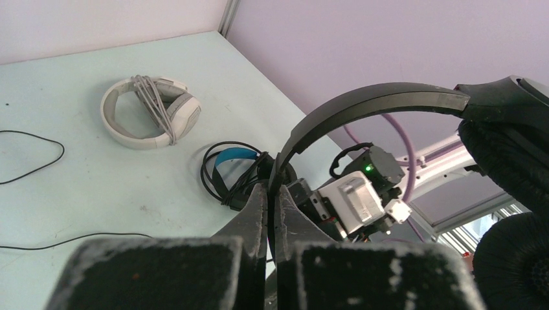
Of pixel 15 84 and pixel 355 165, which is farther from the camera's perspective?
pixel 15 84

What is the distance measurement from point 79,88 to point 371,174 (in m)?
0.657

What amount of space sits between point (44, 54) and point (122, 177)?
1.182 ft

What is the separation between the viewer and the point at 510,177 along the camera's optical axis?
112 mm

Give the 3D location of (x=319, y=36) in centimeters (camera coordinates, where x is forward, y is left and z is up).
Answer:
(85.5, -13.3, 36.8)

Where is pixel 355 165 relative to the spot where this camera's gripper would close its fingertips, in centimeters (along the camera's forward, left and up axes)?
(20.2, -10.2, 0.6)

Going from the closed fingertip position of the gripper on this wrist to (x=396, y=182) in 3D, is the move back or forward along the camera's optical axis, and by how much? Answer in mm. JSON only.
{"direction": "forward", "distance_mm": 183}

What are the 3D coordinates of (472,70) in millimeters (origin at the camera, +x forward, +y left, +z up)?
(677, -481, 211)

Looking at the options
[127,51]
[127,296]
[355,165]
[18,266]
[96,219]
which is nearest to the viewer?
[127,296]

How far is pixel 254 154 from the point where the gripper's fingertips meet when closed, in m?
0.556

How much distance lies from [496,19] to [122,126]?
0.866m

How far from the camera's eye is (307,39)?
880 mm

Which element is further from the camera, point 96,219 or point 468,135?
point 96,219

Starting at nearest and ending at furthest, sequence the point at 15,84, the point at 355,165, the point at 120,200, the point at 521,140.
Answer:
1. the point at 521,140
2. the point at 355,165
3. the point at 120,200
4. the point at 15,84

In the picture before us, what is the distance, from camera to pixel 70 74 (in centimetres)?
63.6

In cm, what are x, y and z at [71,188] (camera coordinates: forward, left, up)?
(50.1, 37.3, -6.1)

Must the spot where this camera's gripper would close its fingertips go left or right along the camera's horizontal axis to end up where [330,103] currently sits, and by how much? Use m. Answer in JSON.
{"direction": "right", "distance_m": 0.026}

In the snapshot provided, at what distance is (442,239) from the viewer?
888mm

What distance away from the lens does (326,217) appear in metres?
0.298

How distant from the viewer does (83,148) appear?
1.815ft

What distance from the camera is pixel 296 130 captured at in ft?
0.408

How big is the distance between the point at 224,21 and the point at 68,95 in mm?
605

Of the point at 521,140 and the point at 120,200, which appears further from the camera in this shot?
the point at 120,200

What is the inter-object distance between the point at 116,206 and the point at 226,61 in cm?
60.1

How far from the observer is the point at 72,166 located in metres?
0.524

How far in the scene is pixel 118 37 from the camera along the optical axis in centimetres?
73.6

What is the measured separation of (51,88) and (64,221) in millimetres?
314
